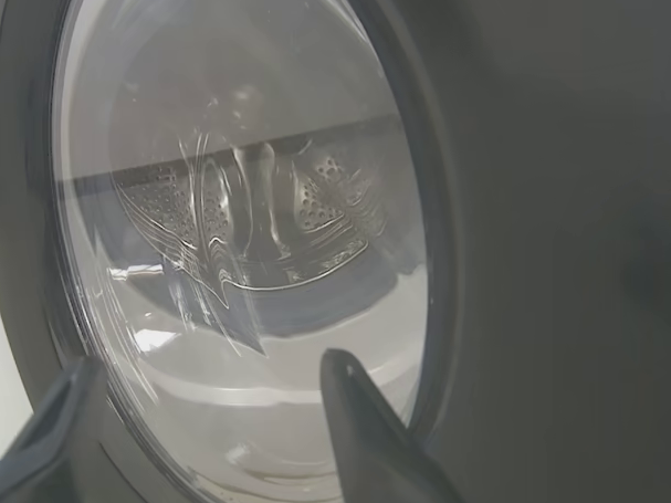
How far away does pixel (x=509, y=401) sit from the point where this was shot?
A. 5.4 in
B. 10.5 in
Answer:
A
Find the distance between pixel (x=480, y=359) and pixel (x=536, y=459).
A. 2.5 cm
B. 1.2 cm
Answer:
A
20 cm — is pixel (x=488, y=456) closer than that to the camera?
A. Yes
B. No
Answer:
A
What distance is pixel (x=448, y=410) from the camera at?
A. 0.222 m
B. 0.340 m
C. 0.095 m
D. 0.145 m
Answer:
D
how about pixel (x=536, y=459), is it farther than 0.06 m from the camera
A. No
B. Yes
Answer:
B
